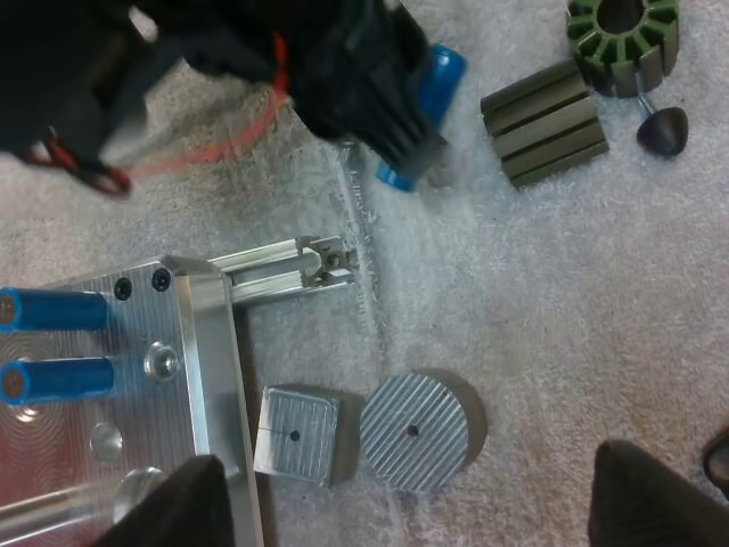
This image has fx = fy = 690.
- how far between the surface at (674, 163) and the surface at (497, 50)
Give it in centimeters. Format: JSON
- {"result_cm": 9.3}
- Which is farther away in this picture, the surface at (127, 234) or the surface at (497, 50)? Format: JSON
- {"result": "surface at (127, 234)"}
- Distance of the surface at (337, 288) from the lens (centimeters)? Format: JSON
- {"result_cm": 34.1}
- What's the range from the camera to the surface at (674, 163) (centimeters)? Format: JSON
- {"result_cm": 28.3}
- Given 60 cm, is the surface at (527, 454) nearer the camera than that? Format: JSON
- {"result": true}
